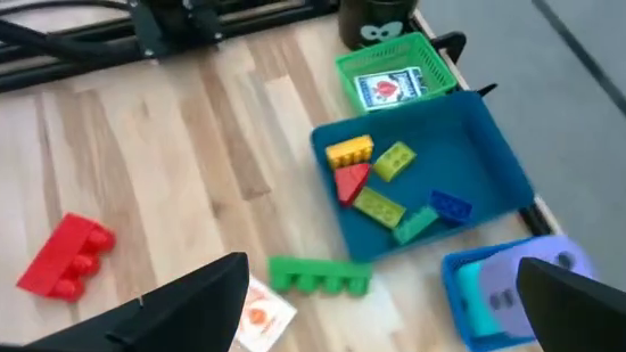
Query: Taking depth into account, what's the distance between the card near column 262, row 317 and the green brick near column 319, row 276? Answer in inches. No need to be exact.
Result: 3in.
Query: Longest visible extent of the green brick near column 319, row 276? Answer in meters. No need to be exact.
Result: 0.12m.
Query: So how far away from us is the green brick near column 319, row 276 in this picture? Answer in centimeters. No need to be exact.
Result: 45cm.
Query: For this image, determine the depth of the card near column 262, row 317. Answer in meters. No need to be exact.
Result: 0.43m.
